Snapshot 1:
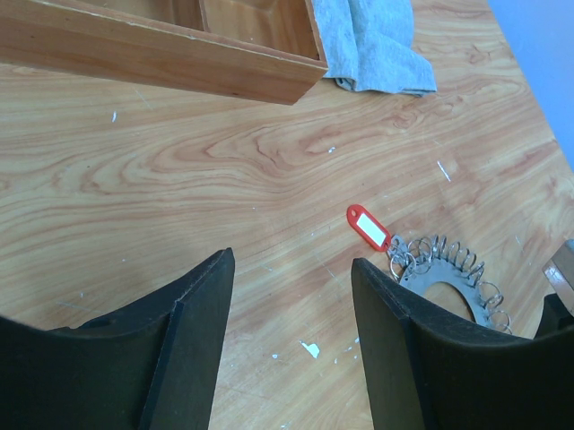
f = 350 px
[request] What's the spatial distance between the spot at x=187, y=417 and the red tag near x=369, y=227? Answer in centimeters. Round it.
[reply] About 23 cm
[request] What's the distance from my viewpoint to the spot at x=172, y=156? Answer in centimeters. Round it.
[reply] About 22 cm
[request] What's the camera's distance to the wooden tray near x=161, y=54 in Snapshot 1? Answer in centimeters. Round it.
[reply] About 20 cm
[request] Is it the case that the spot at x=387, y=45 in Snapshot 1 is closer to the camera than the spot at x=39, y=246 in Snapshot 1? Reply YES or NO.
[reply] NO
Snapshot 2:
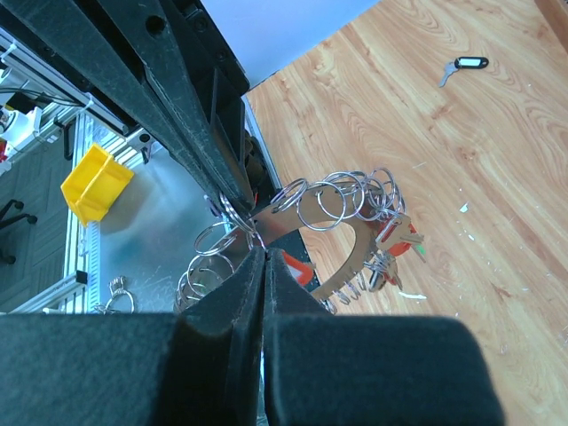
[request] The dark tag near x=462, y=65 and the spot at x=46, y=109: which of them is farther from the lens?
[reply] The spot at x=46, y=109
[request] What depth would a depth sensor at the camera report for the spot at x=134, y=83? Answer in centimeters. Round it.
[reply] About 14 cm
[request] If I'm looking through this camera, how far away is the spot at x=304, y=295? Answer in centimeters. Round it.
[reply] About 9 cm
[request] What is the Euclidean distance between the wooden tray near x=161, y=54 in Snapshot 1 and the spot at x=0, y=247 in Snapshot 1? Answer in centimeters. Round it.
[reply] About 13 cm
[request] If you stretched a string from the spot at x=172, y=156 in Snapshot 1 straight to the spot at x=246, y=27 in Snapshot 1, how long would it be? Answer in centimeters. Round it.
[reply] About 13 cm
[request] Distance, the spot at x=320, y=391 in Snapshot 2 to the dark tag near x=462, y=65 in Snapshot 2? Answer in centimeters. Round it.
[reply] About 64 cm
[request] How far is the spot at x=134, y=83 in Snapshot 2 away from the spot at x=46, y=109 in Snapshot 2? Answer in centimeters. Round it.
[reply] About 141 cm
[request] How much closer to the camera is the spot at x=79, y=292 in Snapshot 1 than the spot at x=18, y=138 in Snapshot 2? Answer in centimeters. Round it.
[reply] 105 cm
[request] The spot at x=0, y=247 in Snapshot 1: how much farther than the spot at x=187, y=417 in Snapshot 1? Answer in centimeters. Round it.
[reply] About 7 cm
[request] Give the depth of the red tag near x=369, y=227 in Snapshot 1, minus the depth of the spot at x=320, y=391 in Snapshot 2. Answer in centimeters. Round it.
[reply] 26 cm
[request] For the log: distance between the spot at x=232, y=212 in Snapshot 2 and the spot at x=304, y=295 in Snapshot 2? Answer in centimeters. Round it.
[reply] About 6 cm
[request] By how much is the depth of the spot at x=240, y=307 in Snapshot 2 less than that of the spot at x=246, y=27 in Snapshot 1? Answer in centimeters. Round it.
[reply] 19 cm
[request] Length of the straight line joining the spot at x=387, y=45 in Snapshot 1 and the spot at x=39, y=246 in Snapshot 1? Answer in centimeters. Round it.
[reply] About 34 cm
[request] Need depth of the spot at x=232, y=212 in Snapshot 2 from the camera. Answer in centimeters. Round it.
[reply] About 15 cm
